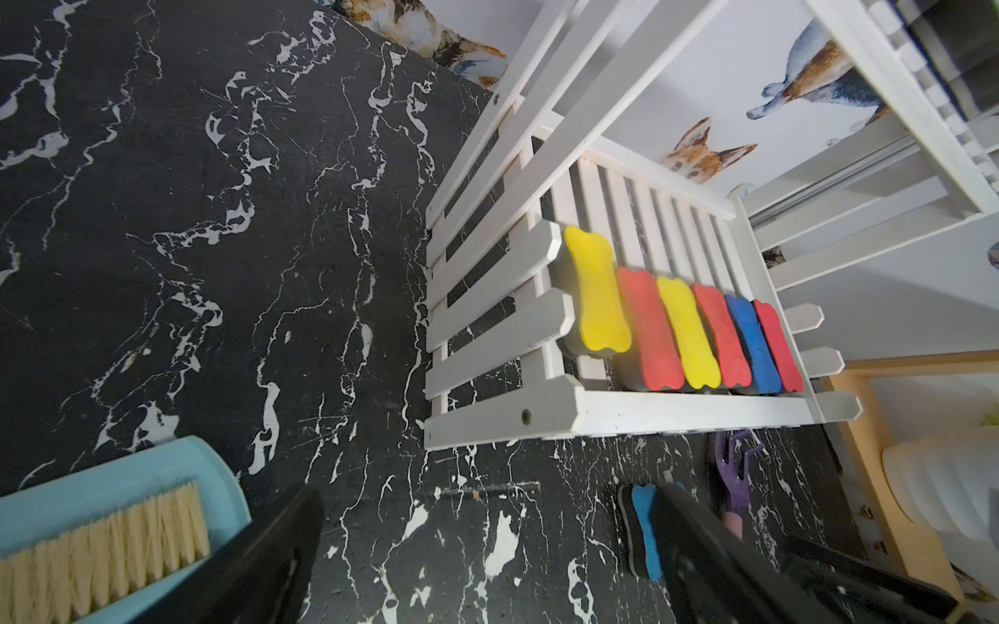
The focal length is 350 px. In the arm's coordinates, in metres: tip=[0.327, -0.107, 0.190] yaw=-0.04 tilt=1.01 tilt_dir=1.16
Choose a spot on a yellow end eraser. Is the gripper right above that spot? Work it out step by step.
Yellow end eraser: pixel (596, 292)
Where the gripper would land: (357, 489)
Gap right in the image ≈ 0.081 m
Gap up in the image ≈ 0.091 m
Image right, in the arm's axes = (cos(yaw), sin(yaw)) = (cos(-0.04), sin(-0.04)) = (0.999, -0.040)
Image up, in the arm's axes = (-sin(yaw), cos(yaw)) = (0.040, 0.999)
Move = gap right × image right + gap up × image up = 0.081 × (0.999, -0.040) + 0.091 × (0.040, 0.999) = (0.085, 0.088) m
Goal = tip + move = (0.327, -0.107) + (0.085, 0.088) = (0.412, -0.019) m
Length of the move = √(0.085² + 0.088²) = 0.122 m
Lined up (within 0.02 m)? 0.122 ≥ 0.02, so no
